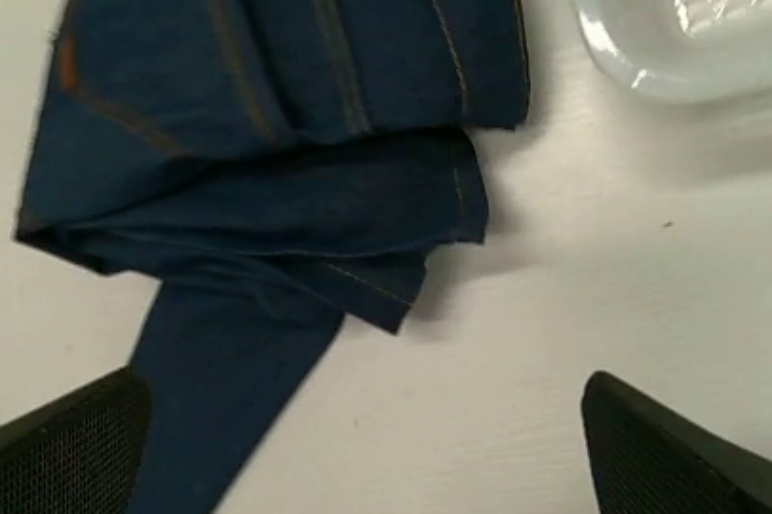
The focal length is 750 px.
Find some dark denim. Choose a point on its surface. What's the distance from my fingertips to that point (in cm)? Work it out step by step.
Where the fingertips would meet: pixel (362, 382), depth ≈ 14.9 cm
Dark denim: pixel (289, 21), depth ≈ 33.0 cm
Forward = object depth - fingertip depth = 33.0 - 14.9 = 18.1 cm
Right of the fingertips ≈ -4.0 cm
Down from the fingertips ≈ -14.0 cm
Straight-line distance = √(forward² + right² + down²) = √(18.1² + (-4.0)² + (-14.0)²) = 23.2 cm
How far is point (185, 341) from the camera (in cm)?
45.5
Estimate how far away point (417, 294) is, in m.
0.38
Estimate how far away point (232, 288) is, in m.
0.41
